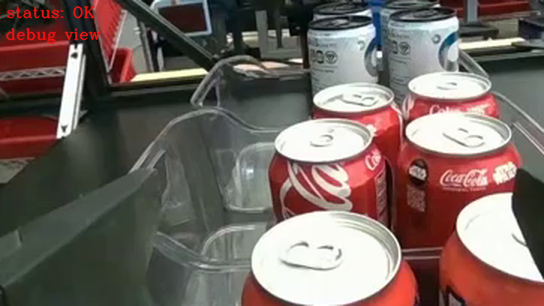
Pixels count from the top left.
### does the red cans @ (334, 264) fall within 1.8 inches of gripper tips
nope

